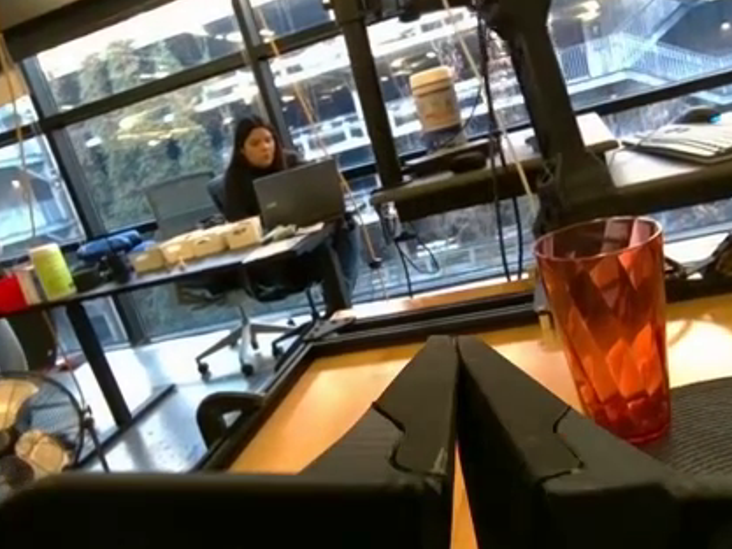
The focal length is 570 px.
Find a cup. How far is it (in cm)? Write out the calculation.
Position in the image: (599, 258)
Opposite edges: (560, 333), (664, 328)
Size in the image = √((664 − 560)² + (333 − 328)²) = 104 px
Actual size ≈ 7.4 cm
Depth = focal length × actual size / size in the image = 570 × 7.4 / 104 = 40.6 cm
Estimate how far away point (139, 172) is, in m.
3.63
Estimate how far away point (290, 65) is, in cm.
332.3
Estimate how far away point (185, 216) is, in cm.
309.2
